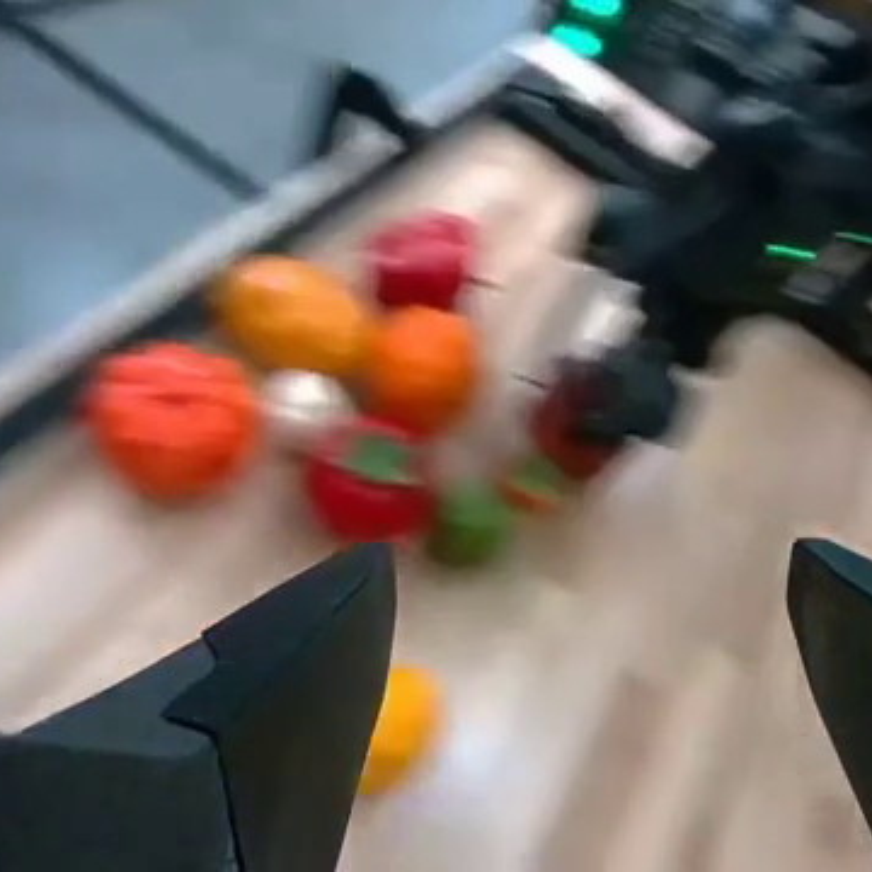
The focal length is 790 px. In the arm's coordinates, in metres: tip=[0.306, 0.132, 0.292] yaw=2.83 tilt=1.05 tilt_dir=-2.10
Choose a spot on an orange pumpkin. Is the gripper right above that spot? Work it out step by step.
Orange pumpkin: pixel (173, 420)
Spot straight below the gripper: below the picture
Gap right in the picture ≈ -0.104 m
Gap up in the picture ≈ 0.185 m
Picture right, in the arm's axes = (cos(yaw), sin(yaw)) = (cos(2.83), sin(2.83)) = (-0.952, 0.307)
Picture up, in the arm's axes = (-sin(yaw), cos(yaw)) = (-0.307, -0.952)
Move = gap right * picture right + gap up * picture up = -0.104 * (-0.952, 0.307) + 0.185 * (-0.307, -0.952) = (0.042, -0.208) m
Goal = tip + move = (0.306, 0.132) + (0.042, -0.208) = (0.348, -0.076) m
Length of the move = sqrt(0.042^2 + (-0.208)^2) = 0.212 m
Lined up (within 0.02 m)? 0.212 >= 0.02, so no
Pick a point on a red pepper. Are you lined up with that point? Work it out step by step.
Red pepper: pixel (366, 471)
Spot straight below the gripper: below the picture
Gap right in the picture ≈ -0.010 m
Gap up in the picture ≈ 0.175 m
Picture right, in the arm's axes = (cos(yaw), sin(yaw)) = (cos(2.83), sin(2.83)) = (-0.952, 0.307)
Picture up, in the arm's axes = (-sin(yaw), cos(yaw)) = (-0.307, -0.952)
Move = gap right * picture right + gap up * picture up = -0.010 * (-0.952, 0.307) + 0.175 * (-0.307, -0.952) = (-0.044, -0.170) m
Goal = tip + move = (0.306, 0.132) + (-0.044, -0.170) = (0.262, -0.038) m
Length of the move = sqrt((-0.044)^2 + (-0.170)^2) = 0.176 m
Lined up (within 0.02 m)? 0.176 >= 0.02, so no
